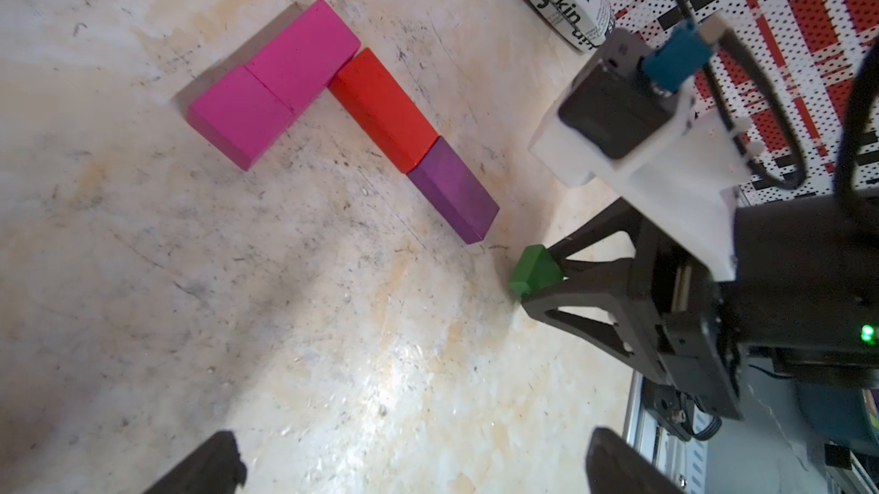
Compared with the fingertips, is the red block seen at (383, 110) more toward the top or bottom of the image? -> top
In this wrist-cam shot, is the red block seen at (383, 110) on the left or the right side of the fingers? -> left
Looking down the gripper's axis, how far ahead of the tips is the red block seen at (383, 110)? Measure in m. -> about 0.142 m
